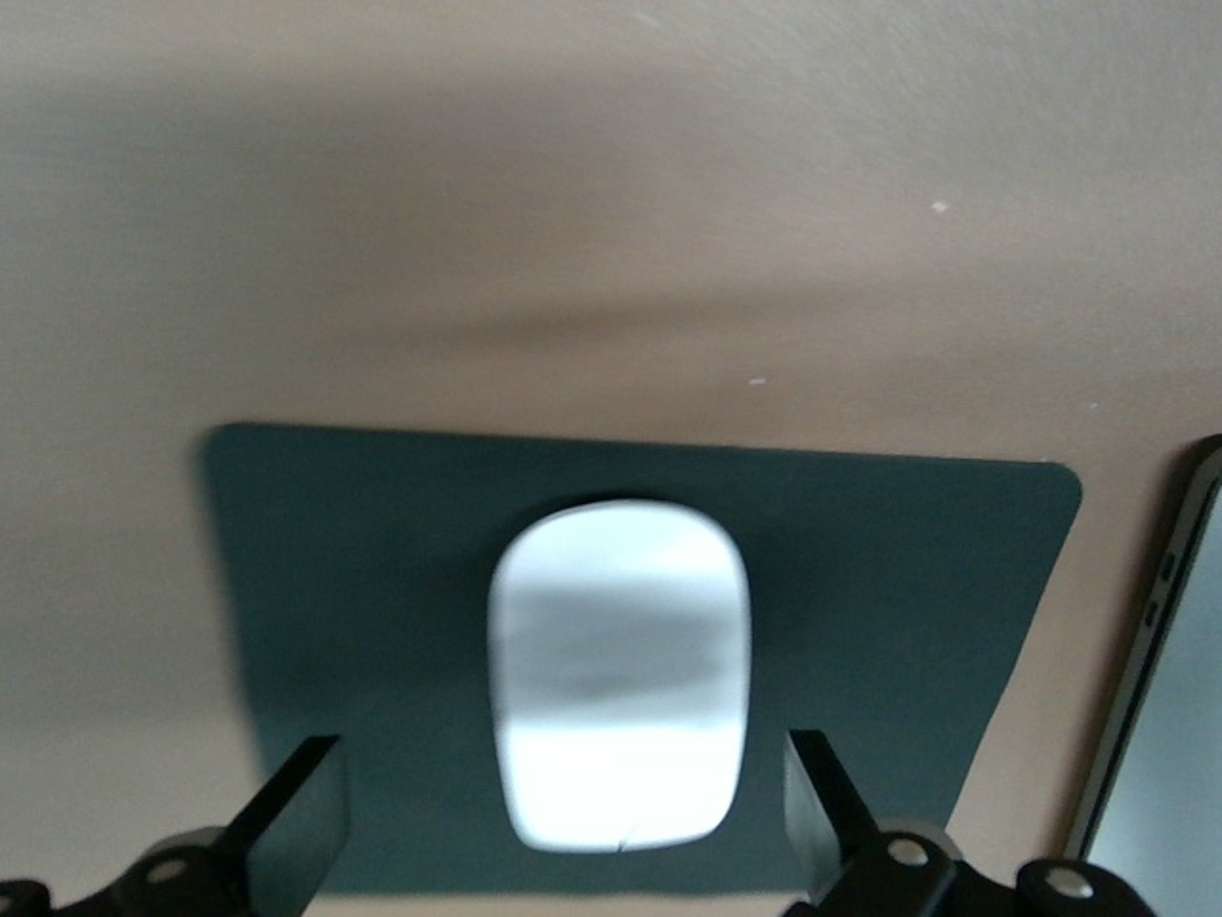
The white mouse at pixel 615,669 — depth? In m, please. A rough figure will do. Around 0.18 m.
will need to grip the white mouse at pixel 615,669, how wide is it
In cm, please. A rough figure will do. Around 6 cm.
